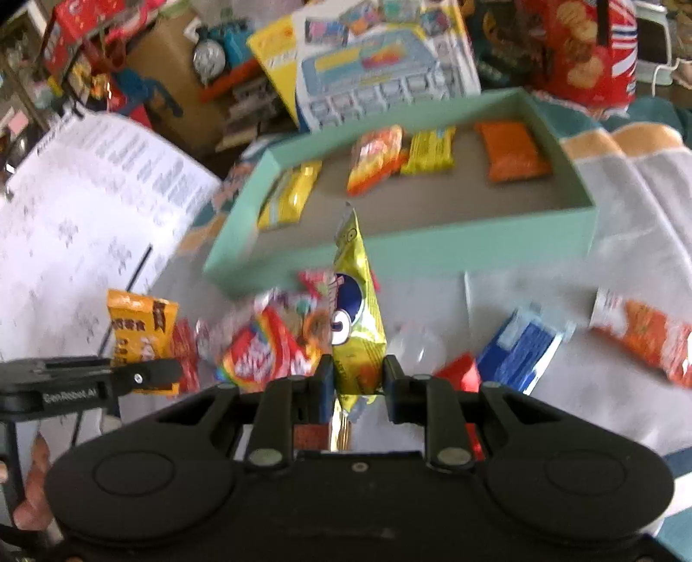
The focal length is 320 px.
Prompt: how far past the spot at [313, 528] is the spot at [400, 114], depth-wise
I need it in mm. Return JSON.
Response: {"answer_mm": 348}

Prompt: please estimate depth for the spot at [621, 275]
I need it in mm. Return JSON.
Response: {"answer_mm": 206}

Prompt: please estimate depth for the spot at [320, 296]
I need it in mm. Return JSON.
Response: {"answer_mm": 305}

Prompt: Estimate how far from the lens the spot at [127, 59] is. I need it in mm. Return JSON.
Response: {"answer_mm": 531}

